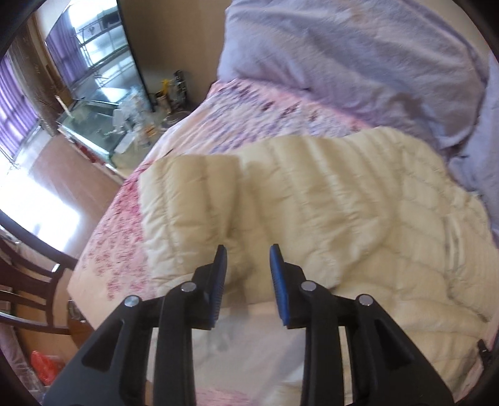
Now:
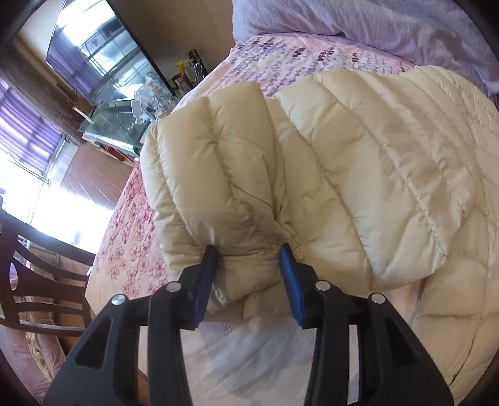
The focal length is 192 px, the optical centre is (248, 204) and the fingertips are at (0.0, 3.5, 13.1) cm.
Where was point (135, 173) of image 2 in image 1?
[123, 193]
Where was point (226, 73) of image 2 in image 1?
[204, 118]
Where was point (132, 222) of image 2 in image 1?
[119, 232]
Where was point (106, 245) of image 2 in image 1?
[93, 248]
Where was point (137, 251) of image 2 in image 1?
[122, 256]
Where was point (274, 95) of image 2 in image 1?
[238, 150]
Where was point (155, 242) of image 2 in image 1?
[138, 250]
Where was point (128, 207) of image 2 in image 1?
[116, 220]
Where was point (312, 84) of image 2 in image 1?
[266, 149]
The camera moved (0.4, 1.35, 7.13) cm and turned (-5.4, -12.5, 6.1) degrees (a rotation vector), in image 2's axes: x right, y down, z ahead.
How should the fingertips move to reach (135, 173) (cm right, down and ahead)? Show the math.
Same point in image 1: (123, 193)
Lens distortion: too large to triangulate
Depth ≈ 19.5 cm
Right of the camera ≈ -13.4 cm
Down from the camera ≈ -3.6 cm
From the fingertips = (right, down, depth) − fingertips = (-13.4, -3.6, 19.5) − (0.0, 3.5, 13.1) = (-13.4, -7.1, 6.4) cm
Between the fingers? no
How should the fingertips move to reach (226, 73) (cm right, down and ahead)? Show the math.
Same point in image 1: (204, 118)
Lens distortion: too large to triangulate
Depth ≈ 21.8 cm
Right of the camera ≈ -3.1 cm
Down from the camera ≈ -18.0 cm
From the fingertips = (right, down, depth) − fingertips = (-3.1, -18.0, 21.8) − (0.0, 3.5, 13.1) = (-3.1, -21.5, 8.7) cm
Between the fingers? no
